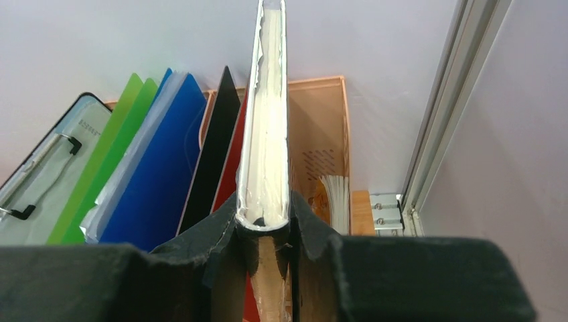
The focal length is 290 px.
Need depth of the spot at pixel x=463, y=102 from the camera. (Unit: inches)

12.6

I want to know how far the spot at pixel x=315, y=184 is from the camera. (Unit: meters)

0.520

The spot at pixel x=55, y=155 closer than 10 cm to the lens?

no

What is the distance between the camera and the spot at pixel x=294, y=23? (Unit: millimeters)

289

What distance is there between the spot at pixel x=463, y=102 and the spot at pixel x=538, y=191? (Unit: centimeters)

13.7

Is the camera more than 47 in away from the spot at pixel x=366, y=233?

no

